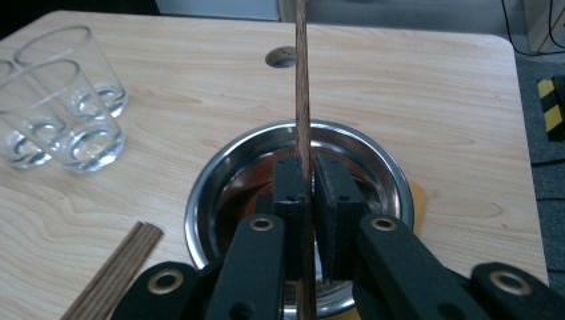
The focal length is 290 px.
the spot at [336, 242] distance to camera - 0.08 meters
far object the spot at [217, 252] vs the bowl at [220, 174] - The bowl at [220, 174]
the spot at [409, 192] observed depth - 0.17 meters
distance camera to the spot at [415, 151] - 0.25 meters
